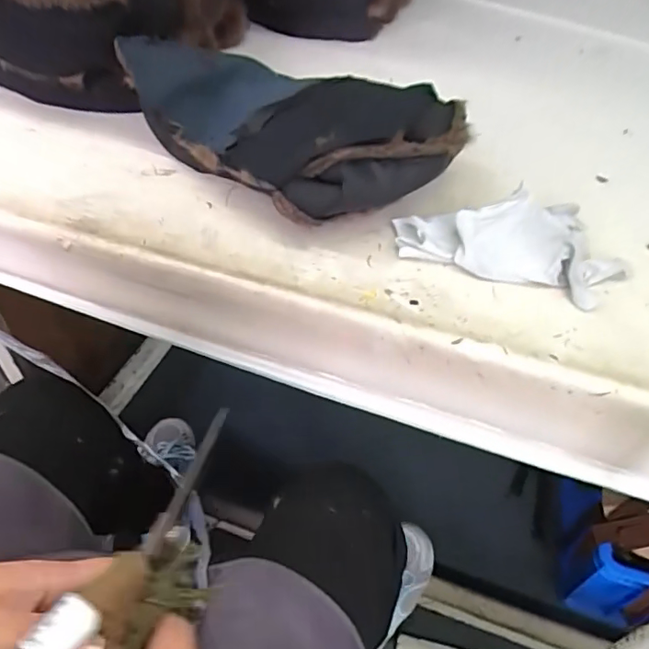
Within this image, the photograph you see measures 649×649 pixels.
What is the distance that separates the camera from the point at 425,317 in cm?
41.8

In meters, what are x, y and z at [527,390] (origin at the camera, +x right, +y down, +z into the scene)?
(0.150, 0.049, 0.399)

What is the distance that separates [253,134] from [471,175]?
8.82 inches

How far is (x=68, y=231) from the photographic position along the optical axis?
1.585 ft

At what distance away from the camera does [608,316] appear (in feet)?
1.374

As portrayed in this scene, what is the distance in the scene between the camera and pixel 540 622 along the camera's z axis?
2.758ft

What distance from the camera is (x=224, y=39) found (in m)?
0.827

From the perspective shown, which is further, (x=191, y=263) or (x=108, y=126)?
(x=108, y=126)

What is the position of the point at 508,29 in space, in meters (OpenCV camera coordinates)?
(0.280, -0.447, 0.815)

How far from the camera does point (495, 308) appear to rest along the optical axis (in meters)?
0.424

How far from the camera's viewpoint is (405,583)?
821mm

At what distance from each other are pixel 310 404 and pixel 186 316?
0.721m

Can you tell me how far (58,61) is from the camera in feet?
1.860

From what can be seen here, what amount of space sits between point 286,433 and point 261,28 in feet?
2.618

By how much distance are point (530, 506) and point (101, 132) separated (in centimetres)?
102.7

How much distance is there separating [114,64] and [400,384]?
439 mm

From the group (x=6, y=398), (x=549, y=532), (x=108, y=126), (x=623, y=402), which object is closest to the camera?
(x=623, y=402)

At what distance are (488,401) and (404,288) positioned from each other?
0.112 meters

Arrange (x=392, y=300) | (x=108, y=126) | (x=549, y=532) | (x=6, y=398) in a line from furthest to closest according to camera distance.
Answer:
(x=549, y=532) > (x=108, y=126) > (x=6, y=398) > (x=392, y=300)

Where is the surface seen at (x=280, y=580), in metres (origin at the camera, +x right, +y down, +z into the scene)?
(-0.033, 0.192, 0.404)

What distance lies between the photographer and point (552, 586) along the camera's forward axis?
0.988 meters

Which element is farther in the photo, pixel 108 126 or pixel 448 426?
pixel 108 126
